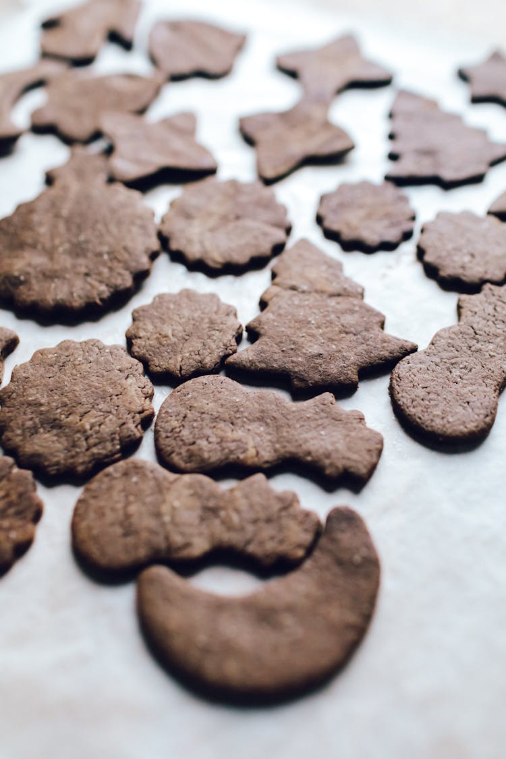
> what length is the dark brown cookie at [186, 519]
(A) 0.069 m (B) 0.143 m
(A) 0.069 m
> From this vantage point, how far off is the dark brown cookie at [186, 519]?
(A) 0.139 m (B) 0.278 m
(B) 0.278 m
